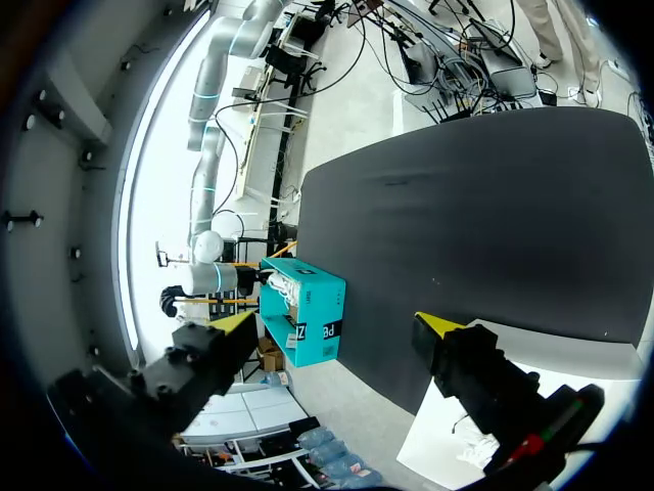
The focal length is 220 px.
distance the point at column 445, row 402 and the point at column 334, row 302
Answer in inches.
17.8 in.
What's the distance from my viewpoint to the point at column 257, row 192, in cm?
284.6 cm.
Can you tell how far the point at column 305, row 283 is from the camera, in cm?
57.5 cm.
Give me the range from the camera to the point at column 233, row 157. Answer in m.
2.929 m.
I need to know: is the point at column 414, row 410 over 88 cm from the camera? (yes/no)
No.
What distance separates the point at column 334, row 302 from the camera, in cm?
63.2 cm.
